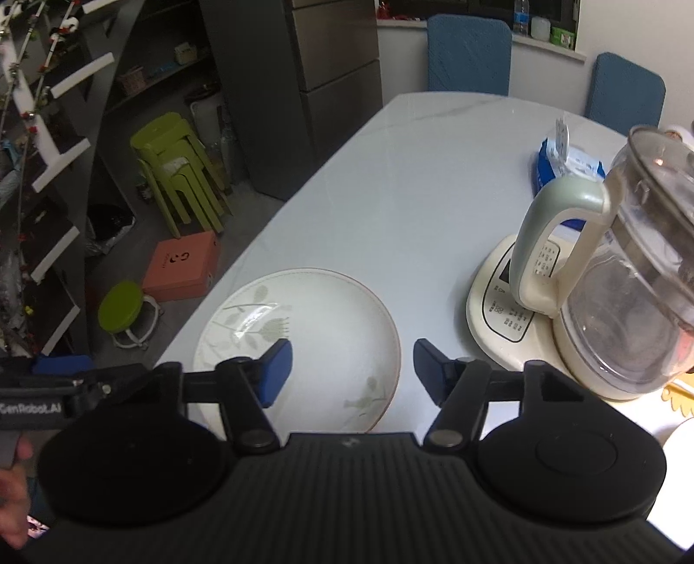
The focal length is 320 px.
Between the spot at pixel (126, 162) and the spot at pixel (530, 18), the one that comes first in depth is the spot at pixel (530, 18).
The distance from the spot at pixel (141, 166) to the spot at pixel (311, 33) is 92.8 cm.
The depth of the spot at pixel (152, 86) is 157.3 cm.
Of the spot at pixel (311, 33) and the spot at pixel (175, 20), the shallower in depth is the spot at pixel (311, 33).
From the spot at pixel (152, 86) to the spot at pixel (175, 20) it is 47.6 cm.
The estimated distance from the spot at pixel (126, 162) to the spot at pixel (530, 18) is 235.1 cm.
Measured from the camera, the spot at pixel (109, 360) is 113.9 cm away.
